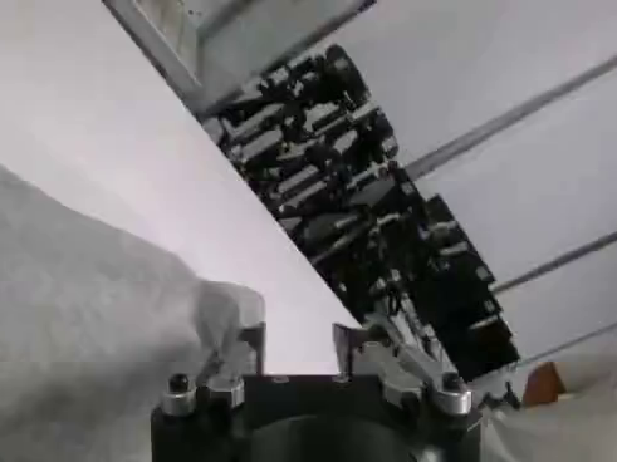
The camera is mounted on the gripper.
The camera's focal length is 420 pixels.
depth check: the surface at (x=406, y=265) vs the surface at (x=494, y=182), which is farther the surface at (x=494, y=182)
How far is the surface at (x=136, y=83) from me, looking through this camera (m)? 0.43 m
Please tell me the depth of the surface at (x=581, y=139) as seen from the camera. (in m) 2.13 m
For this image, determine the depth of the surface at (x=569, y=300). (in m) 2.90 m
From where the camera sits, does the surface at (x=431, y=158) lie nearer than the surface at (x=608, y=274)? yep
